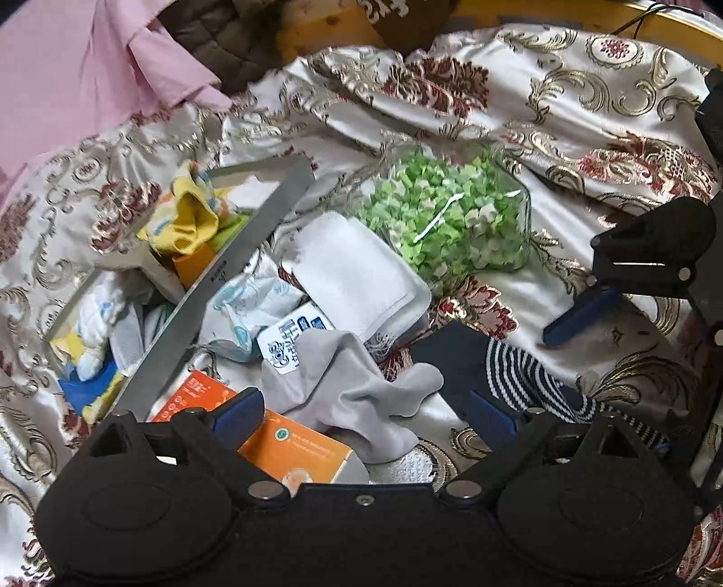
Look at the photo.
Which has the larger distance to the camera, the grey metal tray at pixel 235,250 or the white folded cloth at pixel 362,276? Answer: The grey metal tray
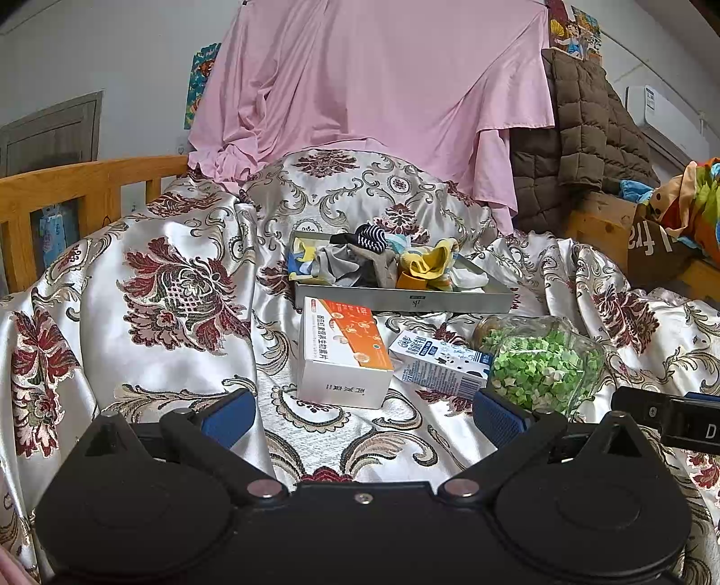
Which has the larger distance to the camera, the blue-and-white carton at pixel 439,365 or the socks at pixel 383,266? Answer: The socks
